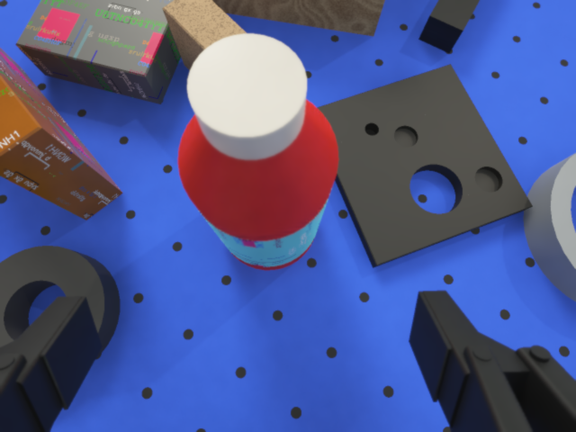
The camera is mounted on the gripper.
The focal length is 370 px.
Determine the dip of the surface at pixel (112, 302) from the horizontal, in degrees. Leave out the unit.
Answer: 90
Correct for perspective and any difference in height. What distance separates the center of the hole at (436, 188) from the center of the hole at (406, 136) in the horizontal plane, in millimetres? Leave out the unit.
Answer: 37
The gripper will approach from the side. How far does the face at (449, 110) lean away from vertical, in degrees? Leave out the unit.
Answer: 90
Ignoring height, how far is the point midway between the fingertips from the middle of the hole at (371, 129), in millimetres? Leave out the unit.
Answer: 131
